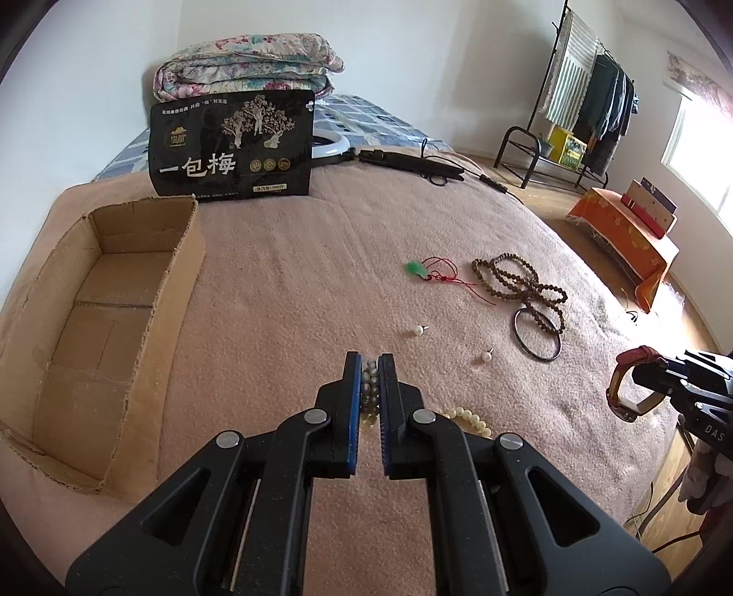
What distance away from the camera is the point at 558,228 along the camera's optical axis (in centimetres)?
133.7

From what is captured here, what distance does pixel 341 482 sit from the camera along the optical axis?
0.149m

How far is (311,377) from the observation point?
199 millimetres

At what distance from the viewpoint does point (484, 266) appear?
335 millimetres

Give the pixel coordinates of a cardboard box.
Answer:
[106,321]

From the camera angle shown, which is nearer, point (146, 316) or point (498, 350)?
point (146, 316)

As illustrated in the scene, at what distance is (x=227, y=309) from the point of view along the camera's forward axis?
22.6 centimetres

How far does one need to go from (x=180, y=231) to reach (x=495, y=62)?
7.334ft

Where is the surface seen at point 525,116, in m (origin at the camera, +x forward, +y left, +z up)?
(1.785, -1.334, 1.458)

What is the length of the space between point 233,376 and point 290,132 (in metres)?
0.306

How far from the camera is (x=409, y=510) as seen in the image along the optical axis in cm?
14.1

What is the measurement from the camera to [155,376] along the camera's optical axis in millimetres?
136

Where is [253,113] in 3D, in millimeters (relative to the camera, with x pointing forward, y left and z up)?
(296, 149, 228)

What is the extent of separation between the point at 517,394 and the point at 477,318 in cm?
8.8

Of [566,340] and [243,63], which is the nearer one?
[566,340]

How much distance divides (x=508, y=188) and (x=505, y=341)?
1.670 meters

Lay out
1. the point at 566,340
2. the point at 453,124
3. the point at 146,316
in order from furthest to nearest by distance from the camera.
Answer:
1. the point at 453,124
2. the point at 566,340
3. the point at 146,316

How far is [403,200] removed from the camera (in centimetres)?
42.2
